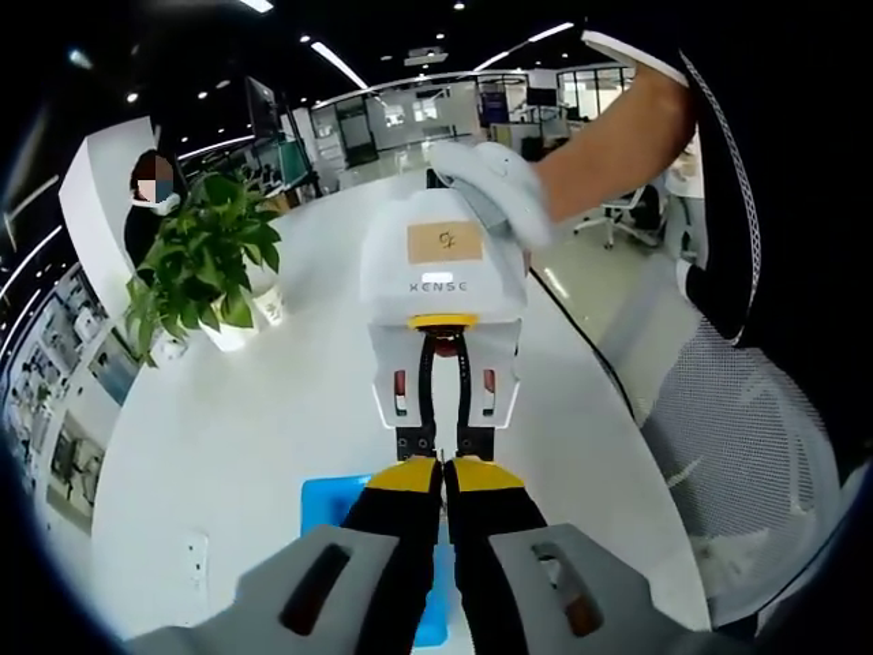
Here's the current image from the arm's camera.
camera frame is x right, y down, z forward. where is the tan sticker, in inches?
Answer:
(0.2, -1.3, 3.9)
